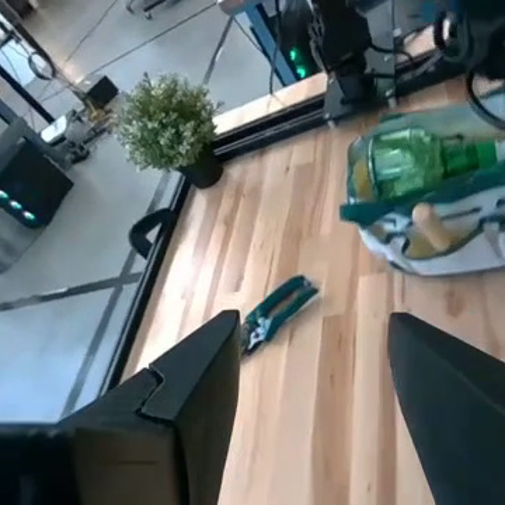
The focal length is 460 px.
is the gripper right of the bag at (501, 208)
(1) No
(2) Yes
1
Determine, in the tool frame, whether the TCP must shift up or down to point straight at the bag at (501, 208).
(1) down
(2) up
1
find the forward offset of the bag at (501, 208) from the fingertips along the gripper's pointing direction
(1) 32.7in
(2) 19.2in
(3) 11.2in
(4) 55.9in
3
